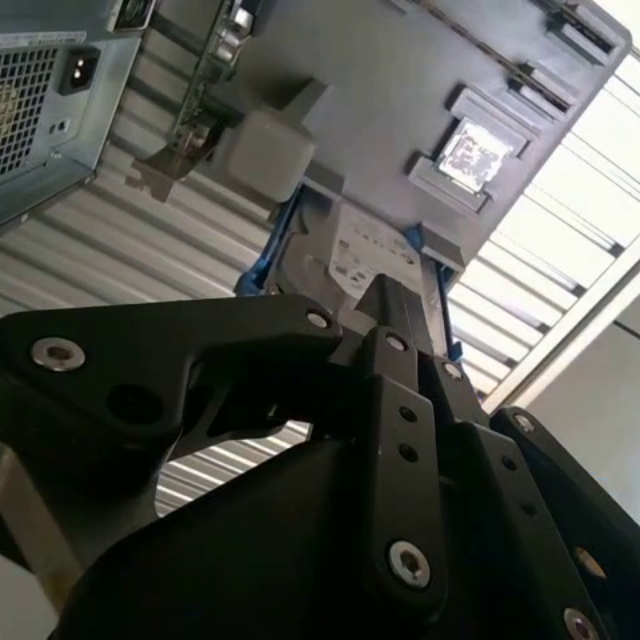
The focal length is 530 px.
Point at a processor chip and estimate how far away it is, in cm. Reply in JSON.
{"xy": [474, 154], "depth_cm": 32.4}
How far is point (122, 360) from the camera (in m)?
0.075
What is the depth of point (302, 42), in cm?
30.4
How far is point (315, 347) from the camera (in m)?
0.105
